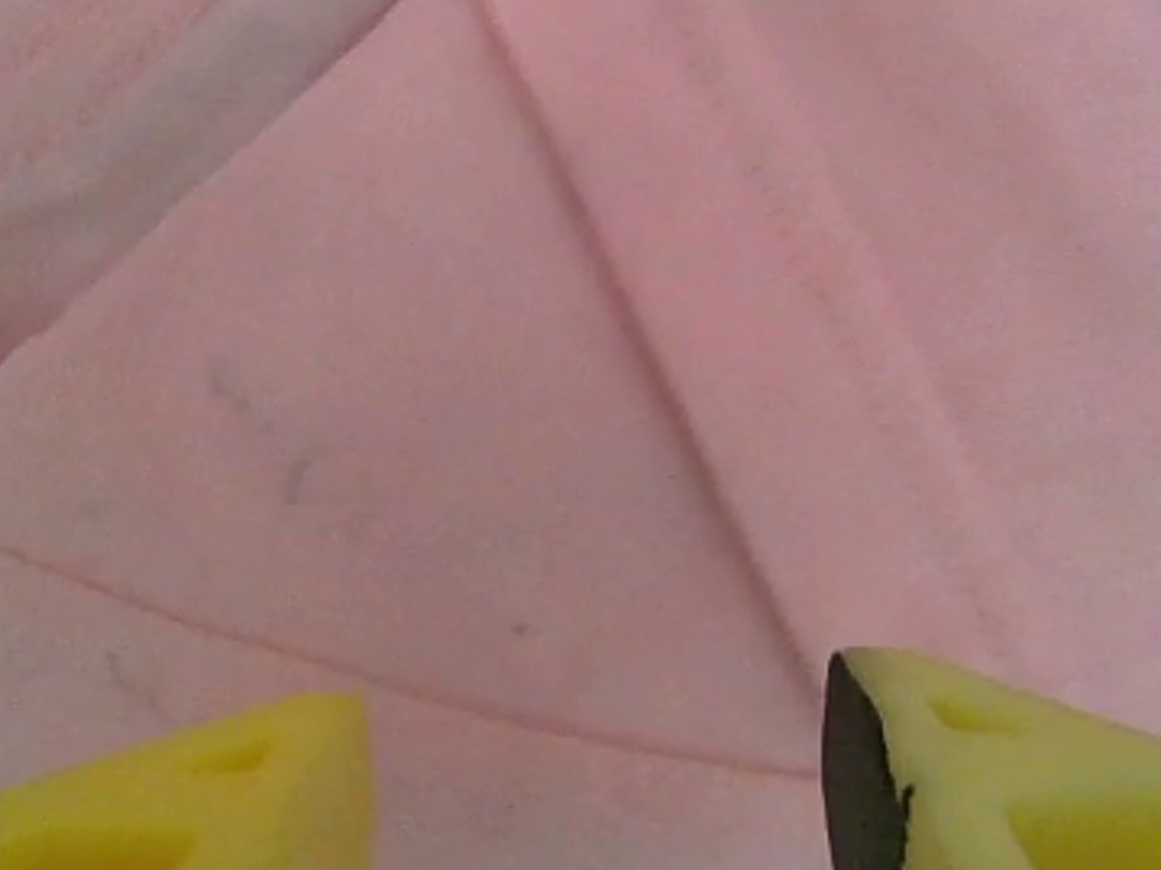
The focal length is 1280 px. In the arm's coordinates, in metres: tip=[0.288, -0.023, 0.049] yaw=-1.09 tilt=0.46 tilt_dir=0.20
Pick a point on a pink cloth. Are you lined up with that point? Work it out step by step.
Pink cloth: at (648, 221)
Spot straight below the gripper: (547, 572)
Gap right in the picture: about 0.012 m
Gap up in the picture: about 0.036 m
Picture right, in the arm's axes = (cos(yaw), sin(yaw)) = (cos(-1.09), sin(-1.09)) = (0.462, -0.887)
Picture up, in the arm's axes = (-sin(yaw), cos(yaw)) = (0.887, 0.462)
Move = gap right * picture right + gap up * picture up = 0.012 * (0.462, -0.887) + 0.036 * (0.887, 0.462) = (0.037, 0.006) m
Target = tip + move = (0.288, -0.023) + (0.037, 0.006) = (0.325, -0.017) m
Distance to move = sqrt(0.037^2 + 0.006^2) = 0.037 m
Lined up (within 0.02 m)? 0.037 >= 0.02, so no
